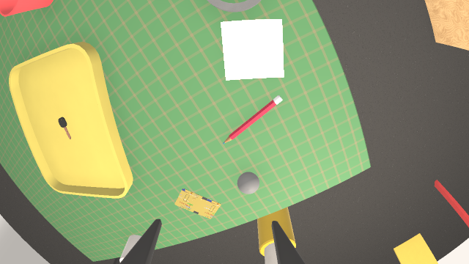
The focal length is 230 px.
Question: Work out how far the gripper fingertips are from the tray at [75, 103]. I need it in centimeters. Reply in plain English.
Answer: The distance from the fingertips to the tray at [75, 103] is 38.4 cm.

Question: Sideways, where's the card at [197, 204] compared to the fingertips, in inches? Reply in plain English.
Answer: The lateral move that lines the hand up with the card at [197, 204] is 2.5 in to the left.

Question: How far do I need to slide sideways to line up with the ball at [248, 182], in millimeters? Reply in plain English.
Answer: The TCP must translate sideways to align with the ball at [248, 182], by 35 mm to the right.

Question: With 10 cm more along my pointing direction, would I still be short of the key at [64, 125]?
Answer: yes

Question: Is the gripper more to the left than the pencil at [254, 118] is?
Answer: yes

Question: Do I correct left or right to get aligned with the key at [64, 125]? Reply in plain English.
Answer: The key at [64, 125] lies to the gripper's left.

